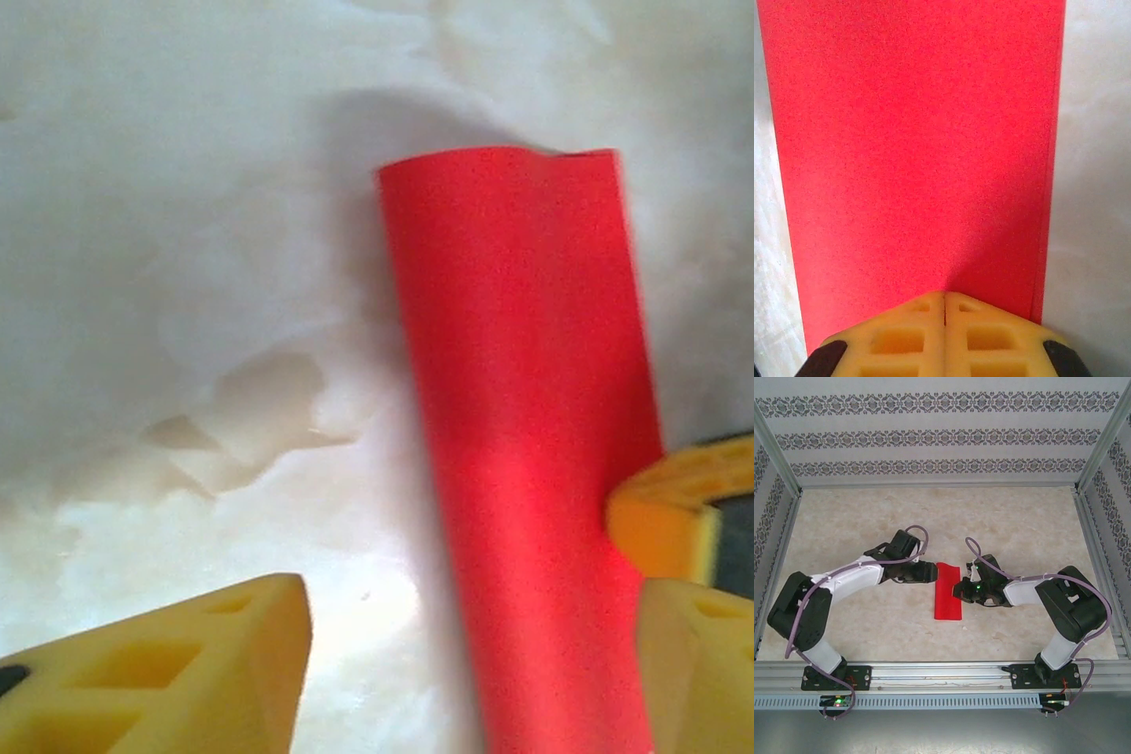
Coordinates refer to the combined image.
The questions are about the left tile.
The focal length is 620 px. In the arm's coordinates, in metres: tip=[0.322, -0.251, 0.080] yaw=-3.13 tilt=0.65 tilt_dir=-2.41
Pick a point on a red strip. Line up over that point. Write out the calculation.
Red strip: pixel (525, 439)
Where the gripper would land: (337, 509)
Error right in the image ~ 0.044 m
Error up in the image ~ 0.016 m
Image right, in the arm's axes = (cos(yaw), sin(yaw)) = (cos(-3.13), sin(-3.13)) = (-1.000, -0.012)
Image up, in the arm's axes = (-sin(yaw), cos(yaw)) = (0.012, -1.000)
Move = error right * image right + error up * image up = 0.044 * (-1.000, -0.012) + 0.016 * (0.012, -1.000) = (-0.044, -0.017) m
New position = tip + move = (0.322, -0.251) + (-0.044, -0.017) = (0.278, -0.268) m
Length of the move = sqrt((-0.044)**2 + (-0.017)**2) = 0.047 m
Lined up before moving (within 0.02 m)? 0.047 >= 0.02, so no
